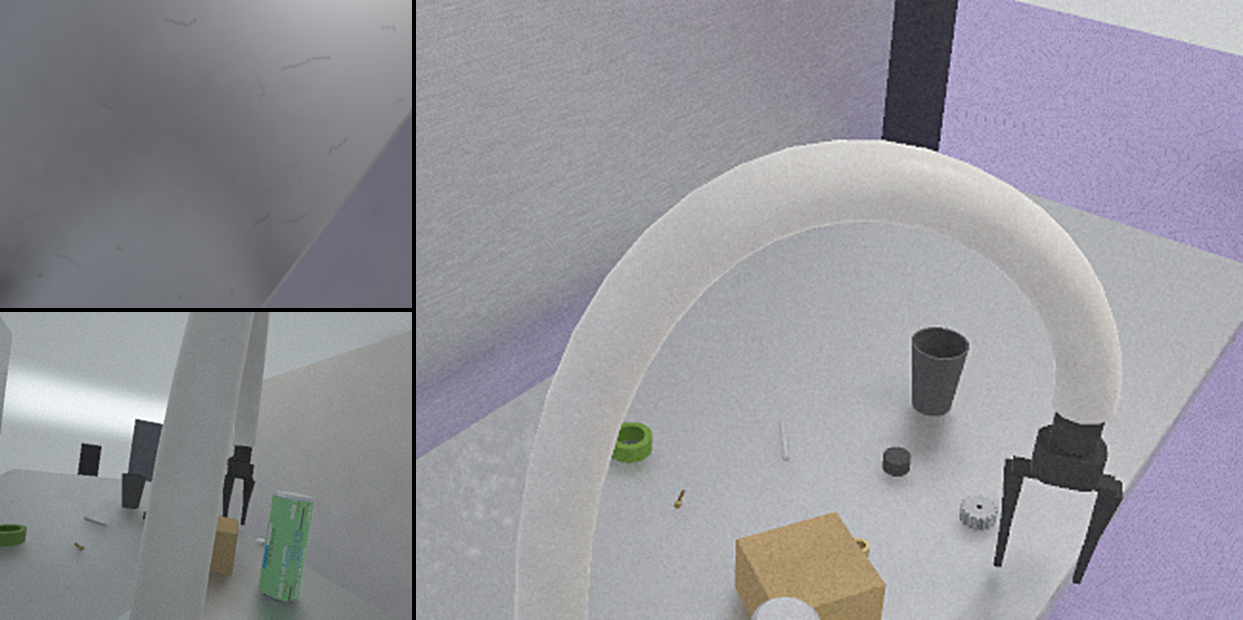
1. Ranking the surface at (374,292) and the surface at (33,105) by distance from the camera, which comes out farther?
surface at (374,292)
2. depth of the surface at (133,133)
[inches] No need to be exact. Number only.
4
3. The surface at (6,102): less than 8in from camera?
yes
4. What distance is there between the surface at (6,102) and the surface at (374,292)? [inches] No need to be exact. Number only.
23
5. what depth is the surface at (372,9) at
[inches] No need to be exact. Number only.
4
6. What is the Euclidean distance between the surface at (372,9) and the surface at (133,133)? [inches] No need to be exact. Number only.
2
